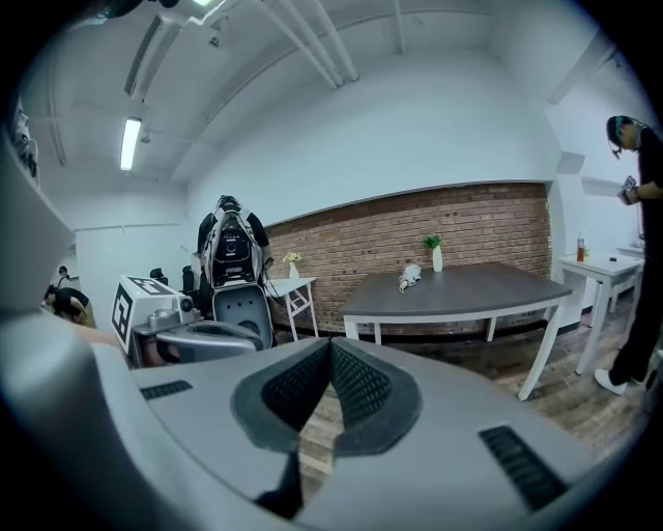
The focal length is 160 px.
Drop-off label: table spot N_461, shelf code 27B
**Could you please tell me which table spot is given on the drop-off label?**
N_461

**At what distance from the camera does point (299, 160) appear, in feet? Roughly is fine. Don't use digits.**
Five feet

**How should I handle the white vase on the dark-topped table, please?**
Hold it upright and grip it gently

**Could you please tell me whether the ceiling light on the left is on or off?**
It's on

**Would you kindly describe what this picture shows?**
A wide-angle view from a gripper shows a white room with a brick-panelled wall, tables holding vases of plants, some robotic equipment, and a person in dark clothes standing on the right.

